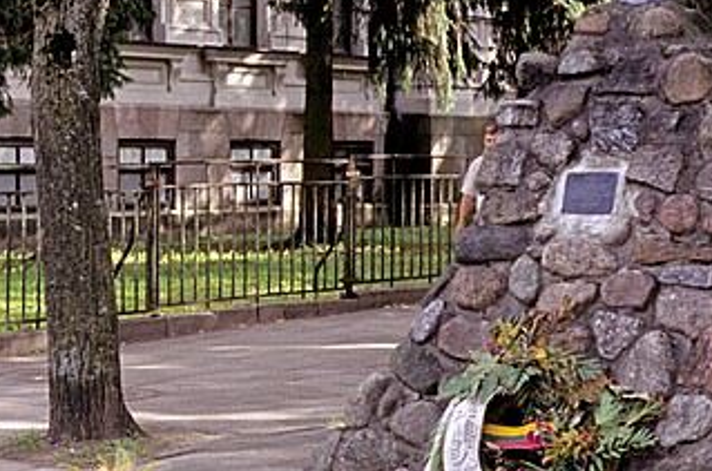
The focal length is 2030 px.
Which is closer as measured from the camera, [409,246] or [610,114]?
[610,114]

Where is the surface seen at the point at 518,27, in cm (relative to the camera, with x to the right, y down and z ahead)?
(241, -307, 2998)

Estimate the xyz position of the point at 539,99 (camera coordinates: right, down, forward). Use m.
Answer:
(0.83, -0.62, 9.18)

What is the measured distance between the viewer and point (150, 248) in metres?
21.2

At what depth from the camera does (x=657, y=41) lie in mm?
8971

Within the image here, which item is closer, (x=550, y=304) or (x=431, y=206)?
(x=550, y=304)

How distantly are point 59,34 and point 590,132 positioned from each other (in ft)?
17.8

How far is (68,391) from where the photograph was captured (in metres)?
13.6

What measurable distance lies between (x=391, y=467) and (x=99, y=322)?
5.14 meters

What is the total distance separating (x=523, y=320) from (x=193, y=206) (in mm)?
13613

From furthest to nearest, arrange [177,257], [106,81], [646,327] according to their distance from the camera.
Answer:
[106,81]
[177,257]
[646,327]

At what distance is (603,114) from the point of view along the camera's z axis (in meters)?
8.85

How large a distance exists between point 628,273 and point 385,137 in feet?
100.0

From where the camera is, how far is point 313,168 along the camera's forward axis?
1159 inches

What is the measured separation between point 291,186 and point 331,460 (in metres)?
13.9

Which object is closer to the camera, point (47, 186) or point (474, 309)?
point (474, 309)

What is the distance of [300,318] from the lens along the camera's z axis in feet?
75.4

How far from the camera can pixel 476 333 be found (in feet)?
28.9

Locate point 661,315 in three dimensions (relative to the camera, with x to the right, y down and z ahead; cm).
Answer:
(128, 34, 842)

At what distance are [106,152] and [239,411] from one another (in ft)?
57.6

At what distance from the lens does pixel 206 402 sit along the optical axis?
1604cm

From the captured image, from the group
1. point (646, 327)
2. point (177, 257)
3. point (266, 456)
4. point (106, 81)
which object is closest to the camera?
point (646, 327)

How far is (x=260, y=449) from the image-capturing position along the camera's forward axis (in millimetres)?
13497
